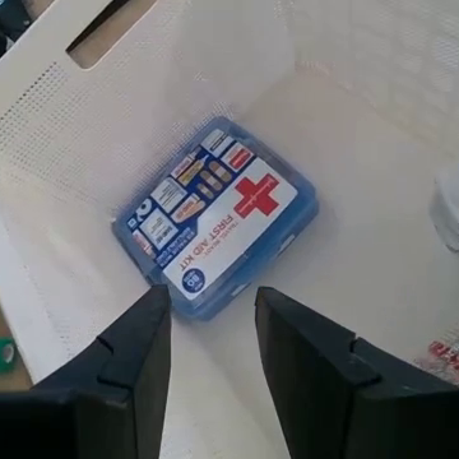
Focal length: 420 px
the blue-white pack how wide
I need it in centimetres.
15.6 cm.

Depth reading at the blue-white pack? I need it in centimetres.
35.8 cm.

